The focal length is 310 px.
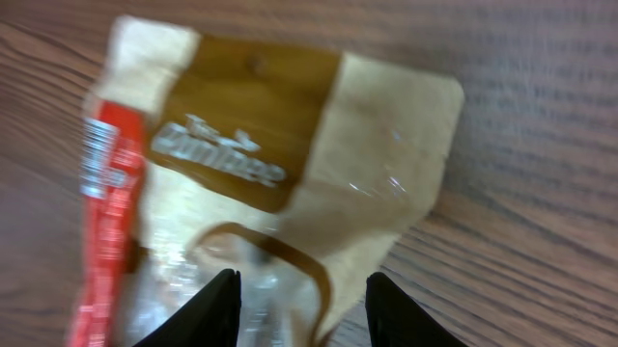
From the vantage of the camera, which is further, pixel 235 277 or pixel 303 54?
pixel 303 54

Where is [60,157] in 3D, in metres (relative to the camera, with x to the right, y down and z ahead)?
(-0.142, -0.008, 0.179)

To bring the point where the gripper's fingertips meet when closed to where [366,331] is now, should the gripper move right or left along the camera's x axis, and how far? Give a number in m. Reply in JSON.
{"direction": "right", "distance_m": 0.026}

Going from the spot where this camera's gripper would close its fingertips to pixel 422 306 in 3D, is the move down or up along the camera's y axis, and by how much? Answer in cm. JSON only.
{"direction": "down", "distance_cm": 1.9}

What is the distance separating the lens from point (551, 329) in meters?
0.111

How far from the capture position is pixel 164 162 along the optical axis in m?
0.125

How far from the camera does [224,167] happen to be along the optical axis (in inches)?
4.58

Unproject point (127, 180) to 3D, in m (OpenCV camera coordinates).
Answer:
(-0.075, 0.004, 0.130)

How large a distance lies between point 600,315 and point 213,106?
0.155 metres

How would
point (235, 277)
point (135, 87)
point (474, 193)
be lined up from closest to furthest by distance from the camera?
point (235, 277) < point (474, 193) < point (135, 87)

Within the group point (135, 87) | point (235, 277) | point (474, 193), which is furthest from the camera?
point (135, 87)

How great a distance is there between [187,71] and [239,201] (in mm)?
60

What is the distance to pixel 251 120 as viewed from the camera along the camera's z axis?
117mm

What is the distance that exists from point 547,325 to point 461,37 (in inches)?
4.20

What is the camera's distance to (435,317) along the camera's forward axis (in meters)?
0.123

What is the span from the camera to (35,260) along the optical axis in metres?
0.200

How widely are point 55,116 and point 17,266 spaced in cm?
11.2

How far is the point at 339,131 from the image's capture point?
0.375 feet

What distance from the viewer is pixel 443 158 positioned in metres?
0.114

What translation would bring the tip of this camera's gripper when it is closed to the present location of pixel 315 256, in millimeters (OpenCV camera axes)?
(4, -3, 23)

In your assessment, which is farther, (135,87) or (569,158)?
(135,87)

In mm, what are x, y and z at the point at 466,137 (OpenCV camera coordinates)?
(57, -12, 111)

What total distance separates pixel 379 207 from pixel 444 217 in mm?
25

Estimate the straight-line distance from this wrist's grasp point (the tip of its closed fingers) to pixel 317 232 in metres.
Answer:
0.025

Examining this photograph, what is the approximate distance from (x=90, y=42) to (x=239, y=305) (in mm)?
154

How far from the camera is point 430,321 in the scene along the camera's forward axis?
0.207 ft

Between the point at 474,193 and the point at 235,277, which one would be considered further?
the point at 474,193
